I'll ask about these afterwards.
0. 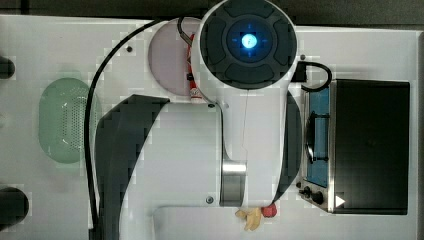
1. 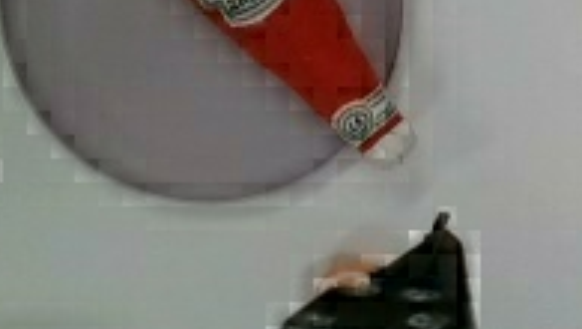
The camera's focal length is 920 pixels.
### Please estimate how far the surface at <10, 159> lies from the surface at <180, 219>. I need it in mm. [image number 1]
107 mm

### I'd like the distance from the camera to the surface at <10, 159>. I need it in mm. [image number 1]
586 mm

